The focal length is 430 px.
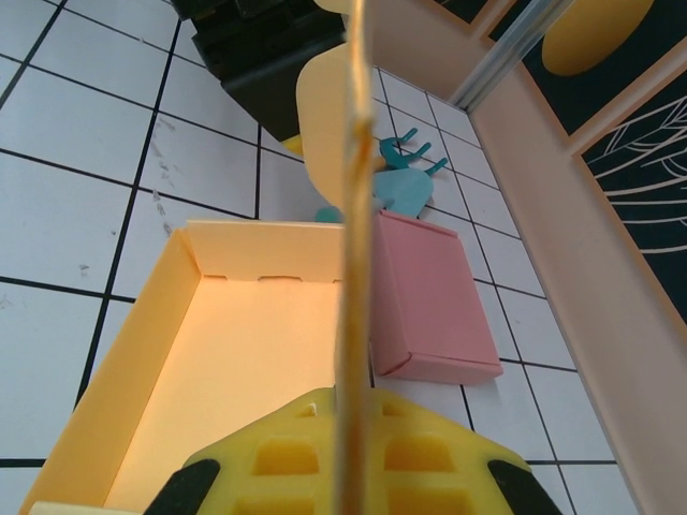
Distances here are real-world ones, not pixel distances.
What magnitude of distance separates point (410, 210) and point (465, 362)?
0.654 ft

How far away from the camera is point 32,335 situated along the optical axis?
0.239m

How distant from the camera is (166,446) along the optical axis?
0.596ft

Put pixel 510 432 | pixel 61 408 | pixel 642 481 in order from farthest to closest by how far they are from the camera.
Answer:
pixel 642 481, pixel 510 432, pixel 61 408

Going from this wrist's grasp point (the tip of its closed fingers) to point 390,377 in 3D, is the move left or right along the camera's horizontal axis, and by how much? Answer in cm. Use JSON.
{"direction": "right", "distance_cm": 3.6}

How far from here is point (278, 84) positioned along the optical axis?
0.186m

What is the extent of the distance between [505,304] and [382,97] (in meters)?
0.358

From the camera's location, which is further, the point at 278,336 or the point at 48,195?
the point at 48,195

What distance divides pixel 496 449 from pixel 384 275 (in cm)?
30.7

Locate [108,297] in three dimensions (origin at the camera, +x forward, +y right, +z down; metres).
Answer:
(0.273, -0.152, 0.023)

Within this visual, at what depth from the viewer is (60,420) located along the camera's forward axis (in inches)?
8.84

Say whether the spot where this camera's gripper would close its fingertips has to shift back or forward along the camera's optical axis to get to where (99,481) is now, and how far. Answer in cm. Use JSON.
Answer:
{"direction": "forward", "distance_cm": 7.1}

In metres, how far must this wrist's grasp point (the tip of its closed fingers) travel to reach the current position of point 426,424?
0.023

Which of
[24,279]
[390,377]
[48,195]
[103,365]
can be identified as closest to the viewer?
[103,365]

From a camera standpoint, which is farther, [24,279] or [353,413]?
[24,279]

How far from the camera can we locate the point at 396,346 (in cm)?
33.5

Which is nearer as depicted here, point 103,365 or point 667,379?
point 103,365

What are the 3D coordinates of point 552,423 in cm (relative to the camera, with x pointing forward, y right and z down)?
(42.5, 21.1, 16.3)

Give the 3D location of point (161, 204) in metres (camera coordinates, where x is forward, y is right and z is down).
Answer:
(0.333, -0.143, -0.045)

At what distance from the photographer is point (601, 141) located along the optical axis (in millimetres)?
584

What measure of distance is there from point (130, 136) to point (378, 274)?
0.242 meters

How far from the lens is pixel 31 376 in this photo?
0.228 metres

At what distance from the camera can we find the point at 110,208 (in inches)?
12.14

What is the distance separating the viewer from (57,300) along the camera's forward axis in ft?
0.840

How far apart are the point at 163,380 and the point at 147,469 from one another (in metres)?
0.042

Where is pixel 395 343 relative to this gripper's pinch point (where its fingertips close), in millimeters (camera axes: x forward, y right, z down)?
(244, 40, 31)

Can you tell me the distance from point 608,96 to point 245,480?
0.708 m
